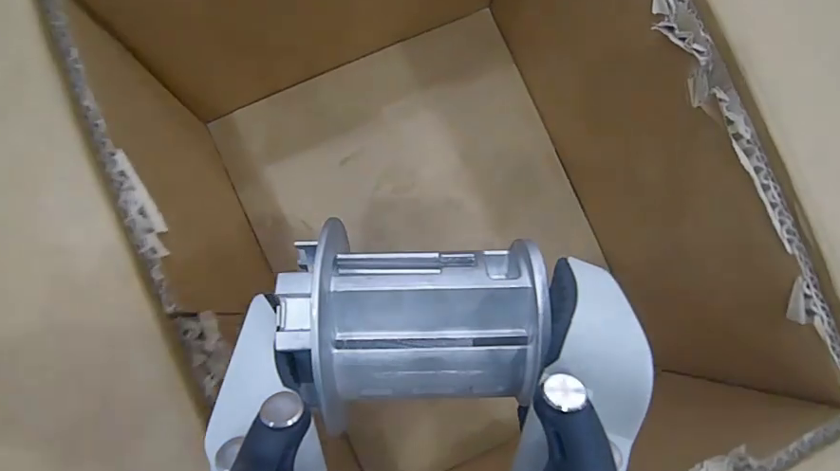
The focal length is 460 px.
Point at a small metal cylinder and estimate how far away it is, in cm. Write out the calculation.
Position in the image: (383, 323)
Endpoints: (278, 324), (549, 324)
Apparent size = 549 - 278 = 271 px
True size: about 6.0 cm
Depth = focal length * true size / apparent size = 460 * 6.0 / 271 = 10.2 cm
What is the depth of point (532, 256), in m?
0.11
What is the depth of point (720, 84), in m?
0.17
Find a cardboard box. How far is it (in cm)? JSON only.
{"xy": [696, 34], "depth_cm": 17.3}
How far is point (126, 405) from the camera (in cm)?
15.0
